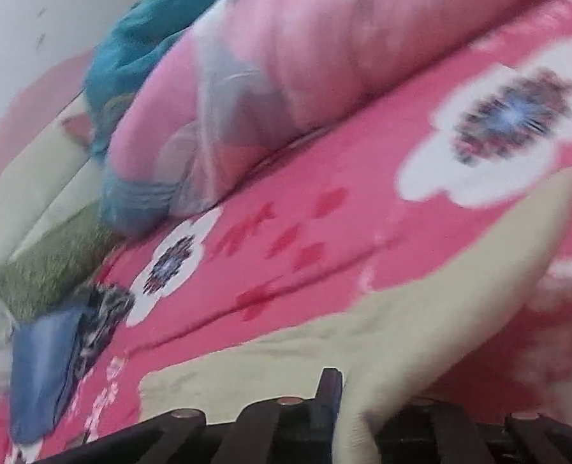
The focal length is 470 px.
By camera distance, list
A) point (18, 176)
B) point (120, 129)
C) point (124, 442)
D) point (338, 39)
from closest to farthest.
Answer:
1. point (124, 442)
2. point (338, 39)
3. point (120, 129)
4. point (18, 176)

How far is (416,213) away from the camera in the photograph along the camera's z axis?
0.427 metres

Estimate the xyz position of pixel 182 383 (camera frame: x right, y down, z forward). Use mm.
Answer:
(-101, 141, 431)

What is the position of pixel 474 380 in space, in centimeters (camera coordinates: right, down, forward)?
(10.9, 8.7, 25.5)

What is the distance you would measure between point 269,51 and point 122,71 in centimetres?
40.1

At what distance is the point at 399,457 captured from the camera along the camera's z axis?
0.281 feet

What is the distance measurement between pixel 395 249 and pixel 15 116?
1.494 m

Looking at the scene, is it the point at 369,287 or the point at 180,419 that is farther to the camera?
the point at 369,287

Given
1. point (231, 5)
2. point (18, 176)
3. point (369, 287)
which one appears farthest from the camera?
point (18, 176)

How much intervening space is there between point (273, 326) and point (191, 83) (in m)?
0.464

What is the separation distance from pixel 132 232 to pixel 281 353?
0.751 meters

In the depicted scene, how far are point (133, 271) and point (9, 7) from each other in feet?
4.390

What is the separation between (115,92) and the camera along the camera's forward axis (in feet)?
3.042

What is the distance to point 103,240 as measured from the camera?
115.8cm

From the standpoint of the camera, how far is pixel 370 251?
43.6cm

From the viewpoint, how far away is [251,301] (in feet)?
1.732

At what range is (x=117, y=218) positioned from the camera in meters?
0.997

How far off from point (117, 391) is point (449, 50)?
66.2cm

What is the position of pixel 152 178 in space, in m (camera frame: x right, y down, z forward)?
(-0.254, -0.103, 0.876)

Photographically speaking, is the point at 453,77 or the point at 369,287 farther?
the point at 453,77

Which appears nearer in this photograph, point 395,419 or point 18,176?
point 395,419

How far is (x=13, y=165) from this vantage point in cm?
133.1

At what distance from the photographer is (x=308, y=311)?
0.442 metres
